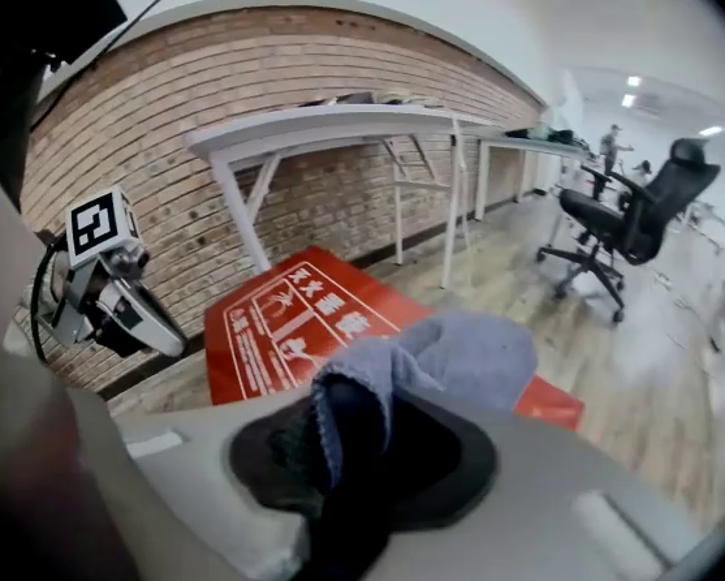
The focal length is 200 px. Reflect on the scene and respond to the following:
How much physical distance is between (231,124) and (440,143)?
1.39m

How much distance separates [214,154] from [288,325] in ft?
1.17

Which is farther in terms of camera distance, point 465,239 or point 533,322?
point 465,239

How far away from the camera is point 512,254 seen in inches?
44.79

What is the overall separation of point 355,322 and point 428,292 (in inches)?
34.99

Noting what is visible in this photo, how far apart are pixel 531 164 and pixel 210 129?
3513mm

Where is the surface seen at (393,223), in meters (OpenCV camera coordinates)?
(0.201, -0.434, 1.218)

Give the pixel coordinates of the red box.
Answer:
(276, 322)

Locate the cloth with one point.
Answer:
(452, 356)

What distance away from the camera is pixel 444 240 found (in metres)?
1.41

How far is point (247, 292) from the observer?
0.24 metres

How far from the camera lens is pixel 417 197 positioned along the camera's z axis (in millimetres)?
1220

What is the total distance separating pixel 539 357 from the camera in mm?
585

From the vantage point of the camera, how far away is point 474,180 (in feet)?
4.75

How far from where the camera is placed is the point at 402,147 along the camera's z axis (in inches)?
38.79

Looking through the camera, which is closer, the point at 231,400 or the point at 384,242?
the point at 231,400

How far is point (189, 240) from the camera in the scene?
667 millimetres

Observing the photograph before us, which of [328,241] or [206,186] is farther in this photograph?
[328,241]

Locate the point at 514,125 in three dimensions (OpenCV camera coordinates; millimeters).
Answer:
(1670, -1814, 1418)

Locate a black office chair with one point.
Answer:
[633, 220]
